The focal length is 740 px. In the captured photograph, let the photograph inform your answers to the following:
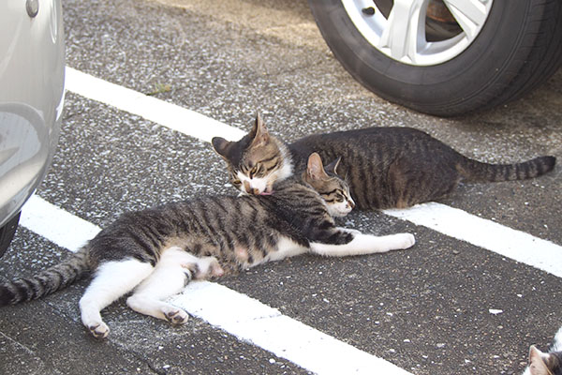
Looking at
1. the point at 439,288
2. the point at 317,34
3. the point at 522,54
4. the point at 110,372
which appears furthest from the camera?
the point at 317,34

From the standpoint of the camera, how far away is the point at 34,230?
3.90 metres

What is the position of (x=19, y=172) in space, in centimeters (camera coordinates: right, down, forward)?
(-95, -5, 269)

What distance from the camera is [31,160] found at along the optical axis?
274 centimetres

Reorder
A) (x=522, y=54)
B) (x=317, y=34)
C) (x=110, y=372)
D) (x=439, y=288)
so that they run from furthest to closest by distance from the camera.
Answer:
1. (x=317, y=34)
2. (x=522, y=54)
3. (x=439, y=288)
4. (x=110, y=372)

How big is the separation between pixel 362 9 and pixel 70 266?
9.22 ft

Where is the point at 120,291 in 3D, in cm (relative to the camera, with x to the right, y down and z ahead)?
(-71, 46, 330)

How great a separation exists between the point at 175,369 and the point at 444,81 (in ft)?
8.94

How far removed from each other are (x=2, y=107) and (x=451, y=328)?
2.01 meters

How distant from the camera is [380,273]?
3.61m

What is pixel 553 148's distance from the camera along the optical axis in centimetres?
465

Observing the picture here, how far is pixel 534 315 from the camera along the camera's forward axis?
3277 mm

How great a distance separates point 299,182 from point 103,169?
123 centimetres

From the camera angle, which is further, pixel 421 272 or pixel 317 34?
pixel 317 34

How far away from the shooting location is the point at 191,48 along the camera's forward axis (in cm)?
606

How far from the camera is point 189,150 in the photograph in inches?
184

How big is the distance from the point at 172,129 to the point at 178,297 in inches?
68.4

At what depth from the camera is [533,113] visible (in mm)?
5051

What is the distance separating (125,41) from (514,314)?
161 inches

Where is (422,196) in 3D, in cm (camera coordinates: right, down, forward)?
(80, 5, 419)

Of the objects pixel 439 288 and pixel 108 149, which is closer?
pixel 439 288

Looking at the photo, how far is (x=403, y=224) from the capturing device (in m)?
4.03

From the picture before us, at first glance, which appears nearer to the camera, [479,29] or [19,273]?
[19,273]
